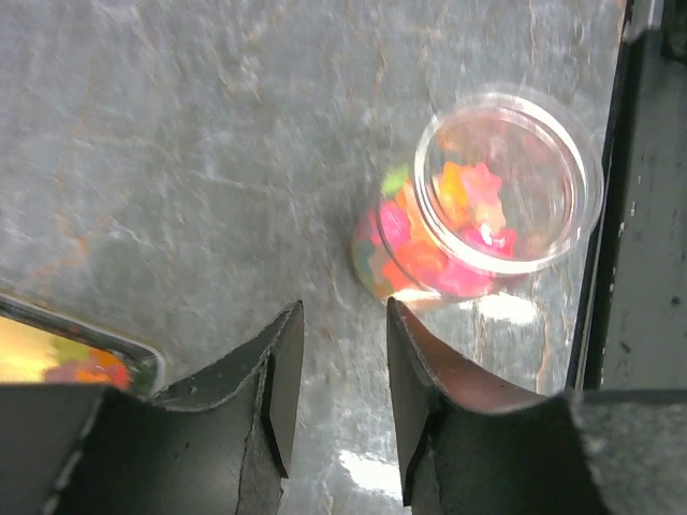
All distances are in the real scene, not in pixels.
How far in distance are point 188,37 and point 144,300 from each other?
0.17 metres

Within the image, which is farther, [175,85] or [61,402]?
[175,85]

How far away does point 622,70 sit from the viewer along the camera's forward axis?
325 mm

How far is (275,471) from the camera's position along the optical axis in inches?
3.70

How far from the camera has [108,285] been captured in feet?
0.75

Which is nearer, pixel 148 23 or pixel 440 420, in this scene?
pixel 440 420

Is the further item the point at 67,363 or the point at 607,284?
the point at 607,284

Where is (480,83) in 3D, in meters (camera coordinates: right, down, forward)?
(0.090, -0.122, 0.290)

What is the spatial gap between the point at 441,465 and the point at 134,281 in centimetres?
21.6

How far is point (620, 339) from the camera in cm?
26.8

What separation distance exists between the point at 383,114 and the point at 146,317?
0.621 ft

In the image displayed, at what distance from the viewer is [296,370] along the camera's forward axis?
125 mm

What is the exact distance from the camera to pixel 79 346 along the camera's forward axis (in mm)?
210

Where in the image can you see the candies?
(429, 249)

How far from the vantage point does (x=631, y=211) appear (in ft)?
0.95

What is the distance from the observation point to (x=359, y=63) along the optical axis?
10.99 inches

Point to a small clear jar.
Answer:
[502,177]

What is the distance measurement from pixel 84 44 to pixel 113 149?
7.2 centimetres

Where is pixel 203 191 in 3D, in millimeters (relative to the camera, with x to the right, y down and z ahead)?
(-86, -40, 247)
